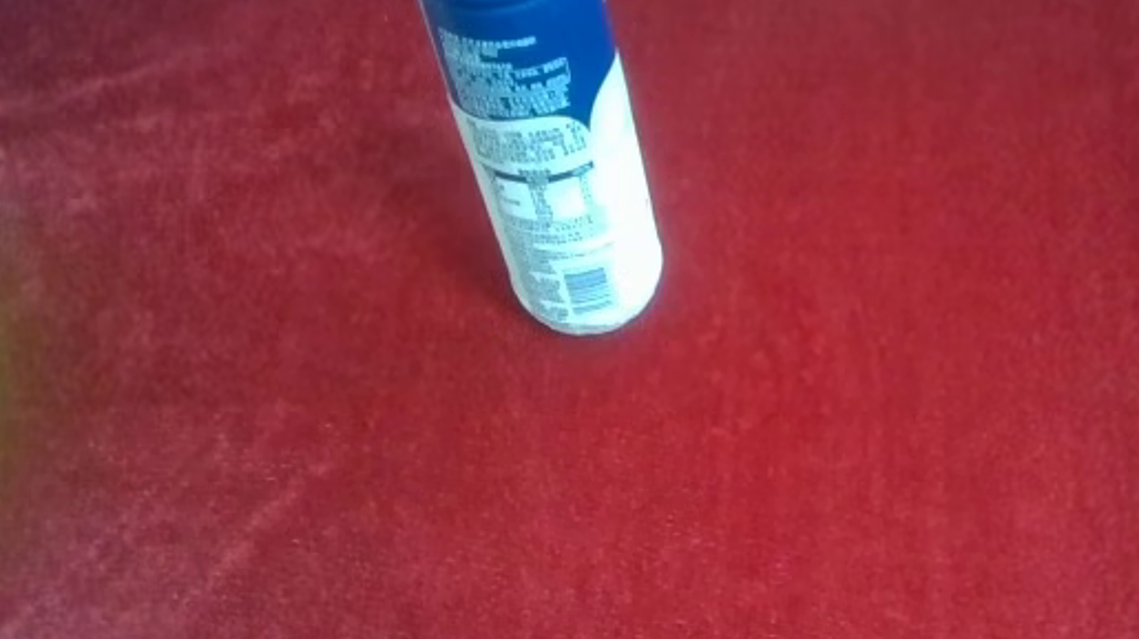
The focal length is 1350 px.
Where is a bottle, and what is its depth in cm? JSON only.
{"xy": [538, 113], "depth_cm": 37.2}
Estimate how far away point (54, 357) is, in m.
0.475
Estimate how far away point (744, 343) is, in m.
0.452
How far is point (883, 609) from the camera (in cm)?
39.7
